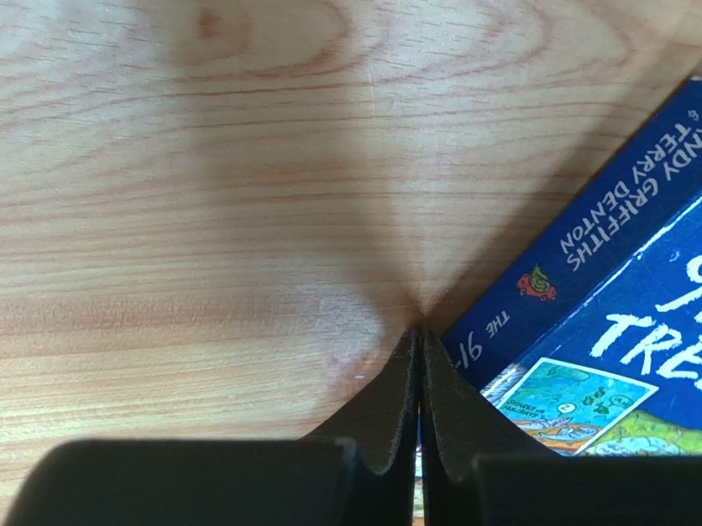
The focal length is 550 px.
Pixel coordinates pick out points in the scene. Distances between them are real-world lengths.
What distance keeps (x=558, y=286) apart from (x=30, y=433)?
0.455ft

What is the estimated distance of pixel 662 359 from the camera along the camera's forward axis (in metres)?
0.12

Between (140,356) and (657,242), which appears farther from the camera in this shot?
(140,356)

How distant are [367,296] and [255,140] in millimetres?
51

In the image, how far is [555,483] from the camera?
0.100 ft

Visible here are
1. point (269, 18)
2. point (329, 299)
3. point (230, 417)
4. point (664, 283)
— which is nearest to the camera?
point (269, 18)

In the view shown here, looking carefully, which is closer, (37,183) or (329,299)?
(37,183)

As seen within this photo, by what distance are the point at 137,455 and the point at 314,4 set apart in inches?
2.82

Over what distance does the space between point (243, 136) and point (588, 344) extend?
8.8 centimetres

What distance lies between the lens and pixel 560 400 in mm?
134

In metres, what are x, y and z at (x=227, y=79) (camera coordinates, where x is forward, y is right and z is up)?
(0.091, -0.020, 0.030)

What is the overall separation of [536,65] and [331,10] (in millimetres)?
39

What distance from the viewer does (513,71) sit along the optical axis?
0.10 meters

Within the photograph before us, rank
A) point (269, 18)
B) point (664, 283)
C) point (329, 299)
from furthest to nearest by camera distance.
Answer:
point (329, 299)
point (664, 283)
point (269, 18)

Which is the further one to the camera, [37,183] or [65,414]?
[65,414]

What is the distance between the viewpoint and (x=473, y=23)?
0.295 ft

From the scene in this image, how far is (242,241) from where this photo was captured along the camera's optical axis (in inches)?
4.57

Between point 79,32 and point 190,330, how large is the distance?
0.227 ft

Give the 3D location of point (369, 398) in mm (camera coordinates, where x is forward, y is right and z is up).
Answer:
(96, 3, -24)

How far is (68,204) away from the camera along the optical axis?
104 mm

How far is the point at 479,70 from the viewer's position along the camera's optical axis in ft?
0.32

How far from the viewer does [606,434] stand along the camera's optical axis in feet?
0.47

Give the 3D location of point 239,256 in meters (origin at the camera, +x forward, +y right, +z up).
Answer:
(0.119, -0.023, 0.001)
